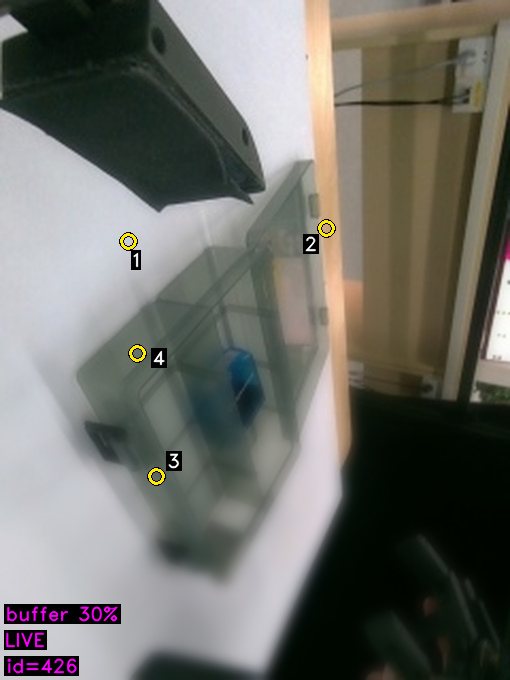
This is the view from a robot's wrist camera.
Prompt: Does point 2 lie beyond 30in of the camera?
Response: No

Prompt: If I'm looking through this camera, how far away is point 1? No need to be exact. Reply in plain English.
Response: Roughly 9in from the viewpoint.

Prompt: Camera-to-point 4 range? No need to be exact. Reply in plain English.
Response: Approximately 9in.

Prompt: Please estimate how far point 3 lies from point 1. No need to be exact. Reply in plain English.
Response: That's roughly 5in.

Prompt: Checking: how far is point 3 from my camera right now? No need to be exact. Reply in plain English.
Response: Looks like 10in.

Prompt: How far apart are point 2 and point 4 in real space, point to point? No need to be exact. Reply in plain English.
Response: Straight line: 14in.

